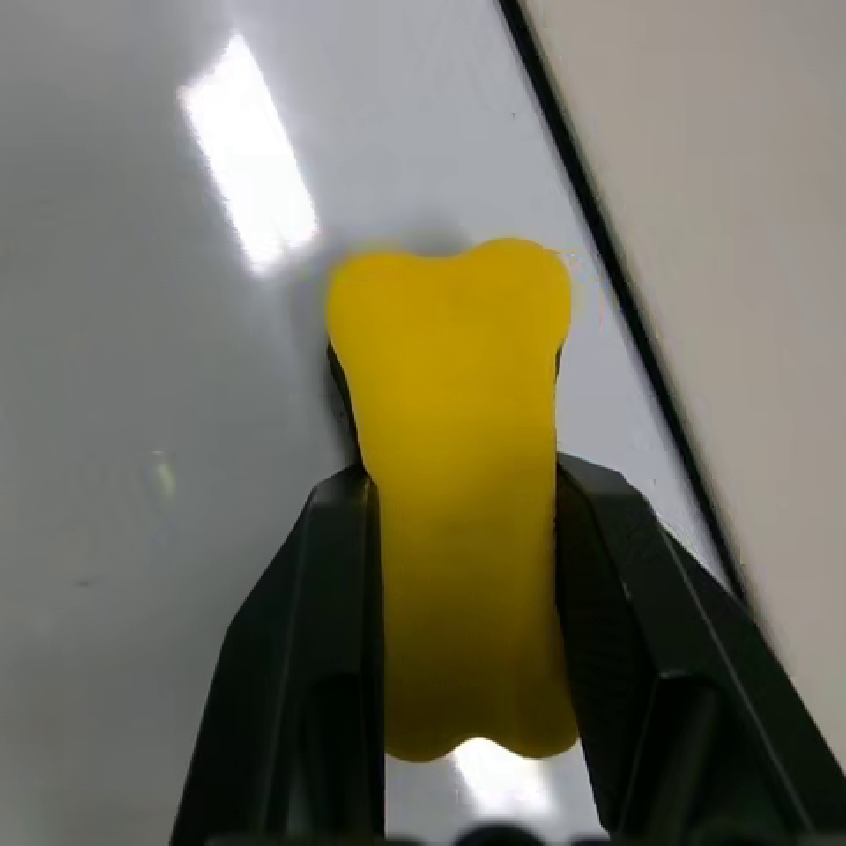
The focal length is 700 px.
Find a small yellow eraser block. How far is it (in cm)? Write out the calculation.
Position in the image: (446, 344)
Opposite edges: (447, 258), (467, 737)
Size in pixels = √((467 - 447)² + (737 - 258)²) = 479 px
Physical size ≈ 6.1 cm
Distance from the camera = focal length · physical size / size in pixels = 700 · 6.1 / 479 = 8.9 cm
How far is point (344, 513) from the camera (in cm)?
7.9
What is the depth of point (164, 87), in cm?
11.0
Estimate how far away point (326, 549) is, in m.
0.07
